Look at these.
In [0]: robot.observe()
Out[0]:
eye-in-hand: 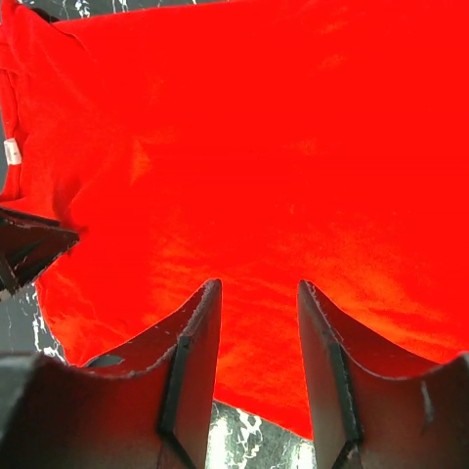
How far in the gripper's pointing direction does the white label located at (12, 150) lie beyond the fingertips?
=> about 264 mm
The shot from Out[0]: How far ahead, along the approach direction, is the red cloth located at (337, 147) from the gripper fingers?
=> about 135 mm
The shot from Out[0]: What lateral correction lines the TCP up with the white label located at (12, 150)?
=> left 275 mm
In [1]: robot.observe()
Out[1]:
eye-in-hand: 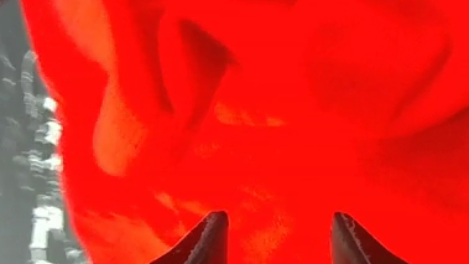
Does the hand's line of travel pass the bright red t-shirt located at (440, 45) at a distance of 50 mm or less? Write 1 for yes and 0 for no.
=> 0
